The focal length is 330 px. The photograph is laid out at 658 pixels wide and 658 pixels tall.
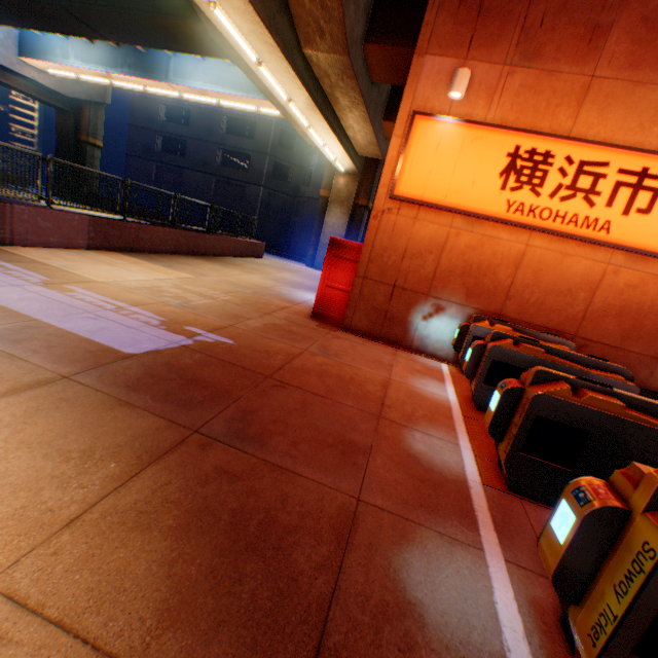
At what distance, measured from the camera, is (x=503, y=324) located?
6.57m

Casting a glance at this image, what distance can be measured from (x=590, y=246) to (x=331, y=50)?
829cm

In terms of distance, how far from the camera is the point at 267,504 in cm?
236

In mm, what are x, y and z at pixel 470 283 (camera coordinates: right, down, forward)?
(3020, -977, 7027)

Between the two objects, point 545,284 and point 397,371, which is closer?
point 397,371

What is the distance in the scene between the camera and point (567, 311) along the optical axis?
21.8 feet

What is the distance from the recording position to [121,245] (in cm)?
1034

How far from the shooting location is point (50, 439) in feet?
7.98

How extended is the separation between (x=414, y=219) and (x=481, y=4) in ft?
12.9

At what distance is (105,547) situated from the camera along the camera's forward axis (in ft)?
5.91

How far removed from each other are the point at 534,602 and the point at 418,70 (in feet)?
27.1

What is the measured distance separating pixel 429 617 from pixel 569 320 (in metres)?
6.70

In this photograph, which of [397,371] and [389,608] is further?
[397,371]

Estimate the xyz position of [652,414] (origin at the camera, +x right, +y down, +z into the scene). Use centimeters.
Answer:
(294, 78, 299)

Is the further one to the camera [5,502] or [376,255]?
[376,255]

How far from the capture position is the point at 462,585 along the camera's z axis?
212 cm

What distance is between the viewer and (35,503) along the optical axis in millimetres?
1942

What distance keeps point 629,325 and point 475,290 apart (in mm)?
2909

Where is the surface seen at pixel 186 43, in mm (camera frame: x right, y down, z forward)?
(-5410, -10840, 12500)

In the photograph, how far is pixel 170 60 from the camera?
671 inches

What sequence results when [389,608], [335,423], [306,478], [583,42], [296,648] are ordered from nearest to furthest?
[296,648], [389,608], [306,478], [335,423], [583,42]

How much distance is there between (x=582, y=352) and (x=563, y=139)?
4097mm

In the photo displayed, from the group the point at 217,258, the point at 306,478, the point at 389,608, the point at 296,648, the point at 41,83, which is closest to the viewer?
the point at 296,648
